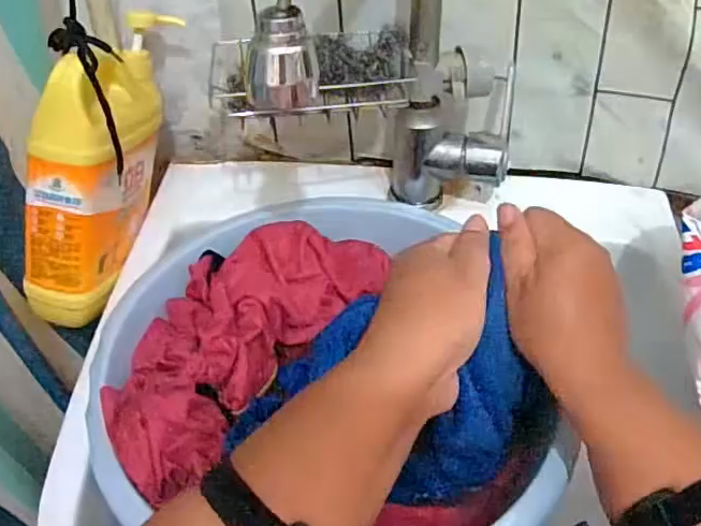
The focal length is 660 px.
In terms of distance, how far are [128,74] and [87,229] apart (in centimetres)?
12.9

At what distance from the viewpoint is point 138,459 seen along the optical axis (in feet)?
1.265

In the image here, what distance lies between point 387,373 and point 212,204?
338 millimetres

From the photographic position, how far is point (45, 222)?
46.5 cm

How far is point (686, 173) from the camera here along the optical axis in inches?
22.58

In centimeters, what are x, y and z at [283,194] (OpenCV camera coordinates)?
(-6.2, -6.3, 60.8)

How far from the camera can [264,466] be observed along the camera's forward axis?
298 millimetres

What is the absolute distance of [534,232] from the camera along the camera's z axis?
0.379 m

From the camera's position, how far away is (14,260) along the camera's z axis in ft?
1.621

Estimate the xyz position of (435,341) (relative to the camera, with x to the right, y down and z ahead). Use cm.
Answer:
(4.3, 4.0, 33.2)

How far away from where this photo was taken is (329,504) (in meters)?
0.297

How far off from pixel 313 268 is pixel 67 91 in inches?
9.11

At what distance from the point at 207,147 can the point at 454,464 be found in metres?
0.418

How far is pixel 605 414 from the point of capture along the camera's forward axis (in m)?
0.329

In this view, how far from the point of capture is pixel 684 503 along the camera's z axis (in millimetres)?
297

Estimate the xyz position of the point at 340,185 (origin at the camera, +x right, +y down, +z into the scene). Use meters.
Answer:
(-0.010, -0.072, 0.610)
